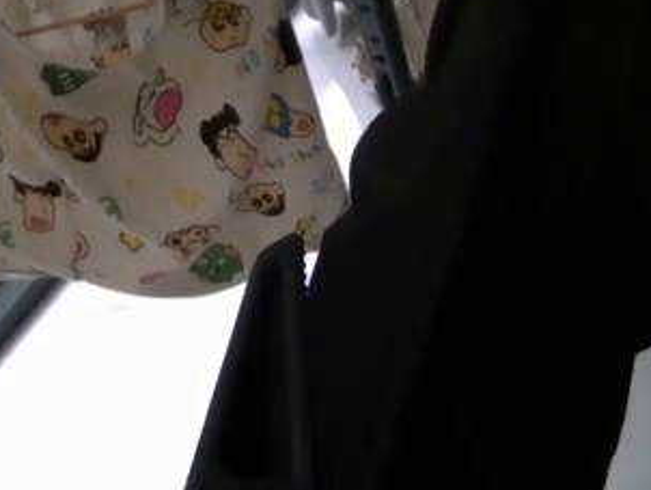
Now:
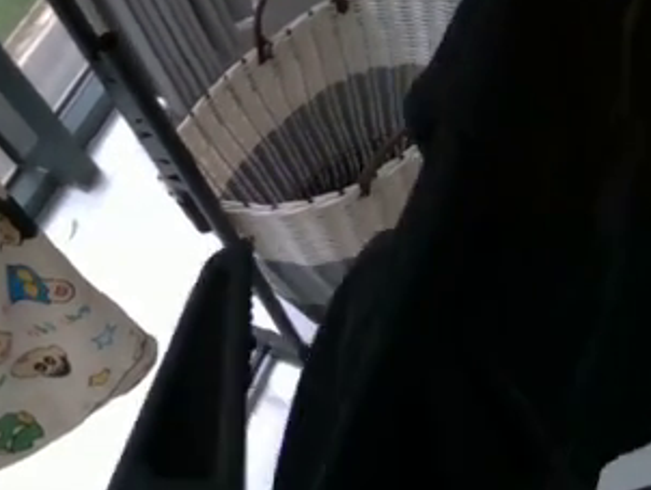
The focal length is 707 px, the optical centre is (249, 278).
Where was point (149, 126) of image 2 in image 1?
out of view
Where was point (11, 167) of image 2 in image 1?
hidden
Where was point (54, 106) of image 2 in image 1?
hidden
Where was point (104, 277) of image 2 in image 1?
hidden
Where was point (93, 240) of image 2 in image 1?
hidden
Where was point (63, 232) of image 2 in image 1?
hidden
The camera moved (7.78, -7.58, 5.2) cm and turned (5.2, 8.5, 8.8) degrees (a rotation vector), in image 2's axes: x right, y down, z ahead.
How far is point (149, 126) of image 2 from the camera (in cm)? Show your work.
Same point in image 1: out of view, so can't triangulate
Depth ≈ 71.9 cm
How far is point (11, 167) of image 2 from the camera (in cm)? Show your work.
Same point in image 1: hidden, so can't triangulate
Depth ≈ 158.3 cm
